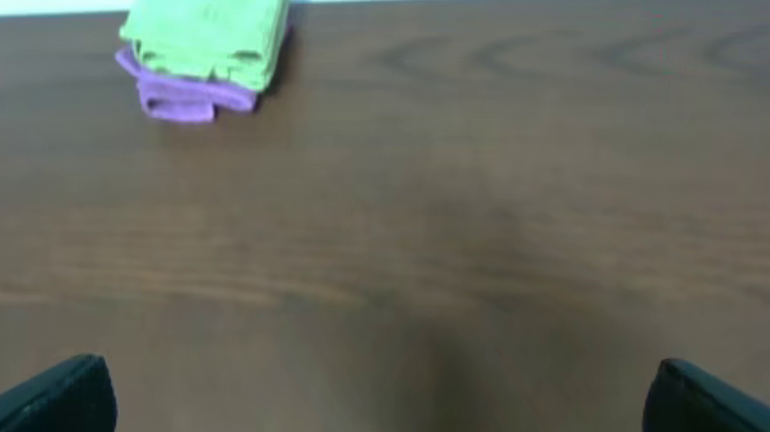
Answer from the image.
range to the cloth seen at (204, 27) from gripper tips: 446 mm
